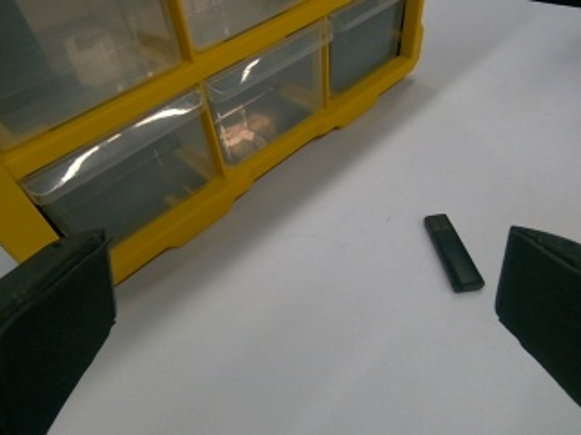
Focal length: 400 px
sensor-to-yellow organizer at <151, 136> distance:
9.0 in
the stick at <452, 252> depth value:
10.4 in
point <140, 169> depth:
9.8 in
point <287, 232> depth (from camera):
11.6 in
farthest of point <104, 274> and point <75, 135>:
point <75, 135>
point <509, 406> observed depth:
8.1 in
